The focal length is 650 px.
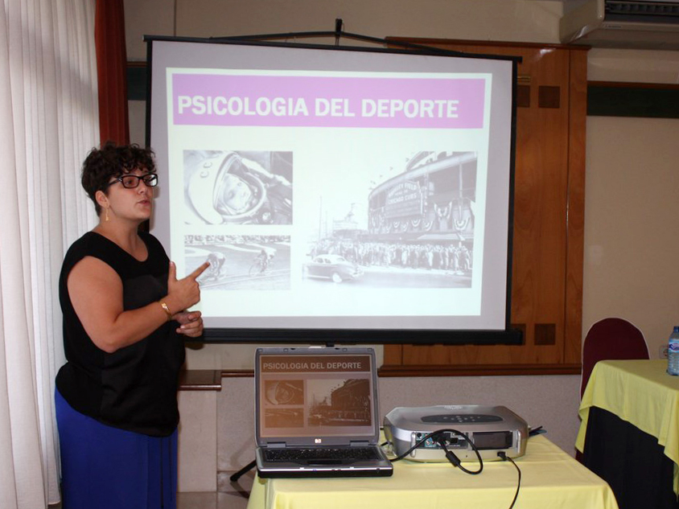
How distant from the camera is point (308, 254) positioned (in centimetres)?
302

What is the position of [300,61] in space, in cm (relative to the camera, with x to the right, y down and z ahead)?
(-17, -86, 291)

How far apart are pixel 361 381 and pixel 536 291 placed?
251cm

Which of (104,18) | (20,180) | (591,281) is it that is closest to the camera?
(20,180)

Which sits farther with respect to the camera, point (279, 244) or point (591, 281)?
point (591, 281)

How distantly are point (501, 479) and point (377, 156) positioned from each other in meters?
1.78

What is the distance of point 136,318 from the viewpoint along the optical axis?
6.33ft

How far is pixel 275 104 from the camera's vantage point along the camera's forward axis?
9.54ft

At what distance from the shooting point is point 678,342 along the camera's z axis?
282 cm

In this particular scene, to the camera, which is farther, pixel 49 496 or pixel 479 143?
pixel 479 143

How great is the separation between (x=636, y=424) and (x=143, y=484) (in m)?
2.09

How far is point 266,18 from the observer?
377 centimetres

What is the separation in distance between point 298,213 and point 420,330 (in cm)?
79

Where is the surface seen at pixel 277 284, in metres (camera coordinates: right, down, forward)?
(-0.29, 0.14, 2.98)

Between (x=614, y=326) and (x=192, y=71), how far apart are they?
8.63 ft

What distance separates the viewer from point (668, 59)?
162 inches

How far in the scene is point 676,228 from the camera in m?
4.15

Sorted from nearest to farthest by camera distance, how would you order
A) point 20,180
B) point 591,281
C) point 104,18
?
point 20,180, point 104,18, point 591,281

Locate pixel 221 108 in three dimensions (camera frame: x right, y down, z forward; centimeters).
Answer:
(-52, -65, 288)

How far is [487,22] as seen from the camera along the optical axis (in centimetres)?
394

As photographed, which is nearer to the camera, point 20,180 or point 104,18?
point 20,180

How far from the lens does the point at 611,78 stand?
13.4ft

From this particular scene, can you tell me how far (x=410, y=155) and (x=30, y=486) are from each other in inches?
79.6
